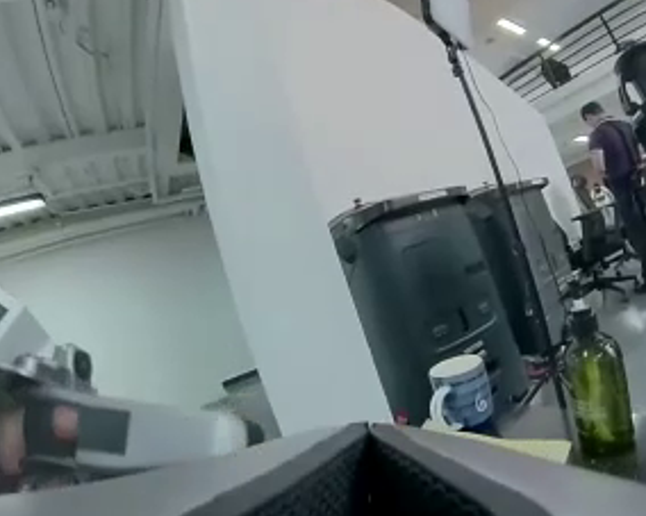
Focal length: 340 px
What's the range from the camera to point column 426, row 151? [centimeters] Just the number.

232.9

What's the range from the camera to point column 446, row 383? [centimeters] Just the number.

40.9

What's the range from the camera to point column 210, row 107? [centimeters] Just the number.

81.5

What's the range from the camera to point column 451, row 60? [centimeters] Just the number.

89.7

